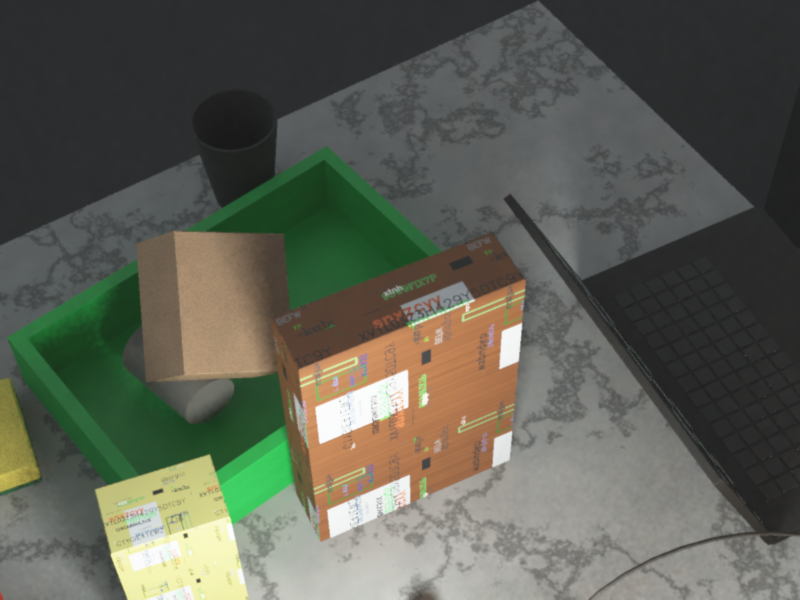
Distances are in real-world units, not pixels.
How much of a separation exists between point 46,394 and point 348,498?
308 mm

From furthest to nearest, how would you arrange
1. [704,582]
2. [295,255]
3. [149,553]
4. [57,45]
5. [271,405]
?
[57,45]
[295,255]
[271,405]
[704,582]
[149,553]

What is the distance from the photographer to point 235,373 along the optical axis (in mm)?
1268

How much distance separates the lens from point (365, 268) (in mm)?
1476

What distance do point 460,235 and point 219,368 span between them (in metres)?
0.36

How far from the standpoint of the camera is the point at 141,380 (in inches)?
53.16

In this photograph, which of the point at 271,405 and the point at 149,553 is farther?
the point at 271,405

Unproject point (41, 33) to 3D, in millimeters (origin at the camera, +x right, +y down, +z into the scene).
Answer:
(-699, -520, 2782)

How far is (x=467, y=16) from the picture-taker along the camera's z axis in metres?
2.79

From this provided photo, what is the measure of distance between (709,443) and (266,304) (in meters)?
0.43

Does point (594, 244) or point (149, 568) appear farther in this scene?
point (594, 244)

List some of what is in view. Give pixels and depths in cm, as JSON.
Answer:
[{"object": "cup", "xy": [235, 130], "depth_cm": 151.9}]

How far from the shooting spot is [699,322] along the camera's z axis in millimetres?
1415

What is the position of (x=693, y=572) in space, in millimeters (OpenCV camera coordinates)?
(260, 242, 1266)

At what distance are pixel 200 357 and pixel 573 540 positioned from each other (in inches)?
14.67

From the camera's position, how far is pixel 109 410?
137.5cm

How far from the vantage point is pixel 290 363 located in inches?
42.98

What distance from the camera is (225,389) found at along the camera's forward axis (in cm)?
133.7
